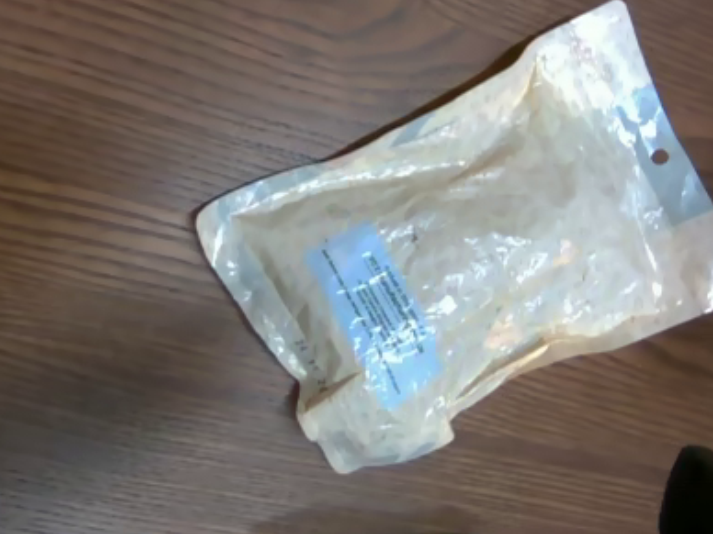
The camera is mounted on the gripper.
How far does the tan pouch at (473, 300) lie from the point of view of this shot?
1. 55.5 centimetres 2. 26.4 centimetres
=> 2
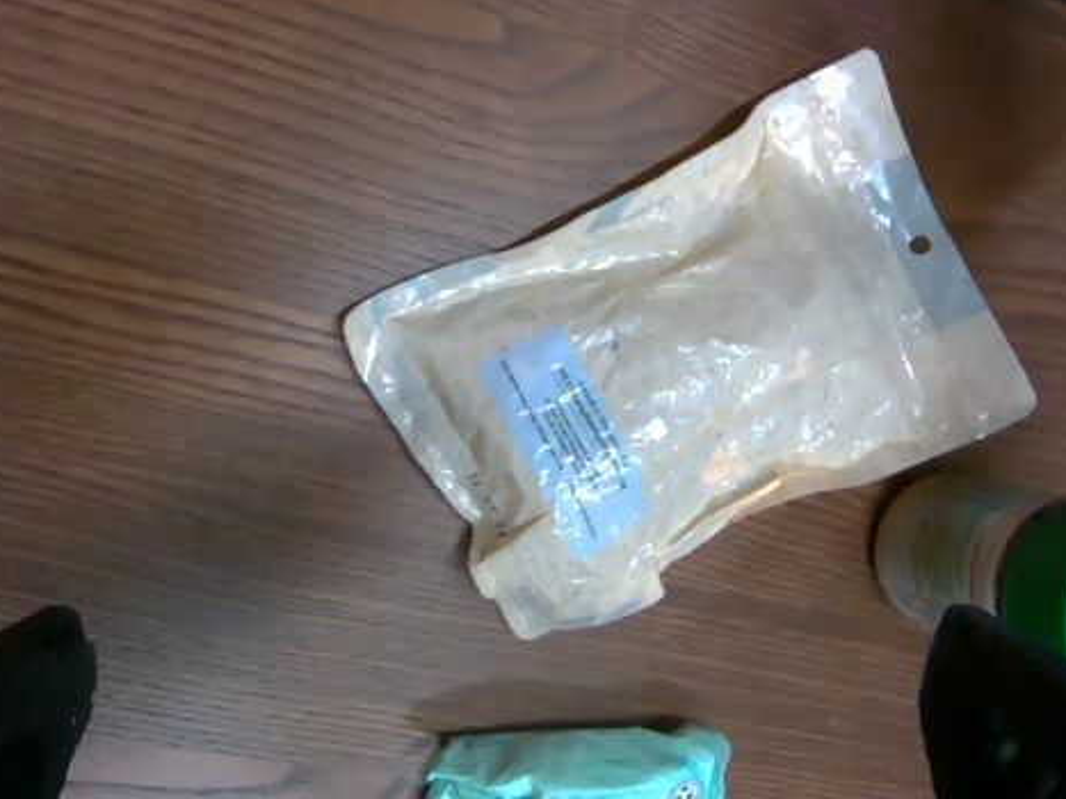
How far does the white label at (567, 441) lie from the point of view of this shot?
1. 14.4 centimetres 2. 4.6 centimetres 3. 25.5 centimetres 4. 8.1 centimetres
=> 3
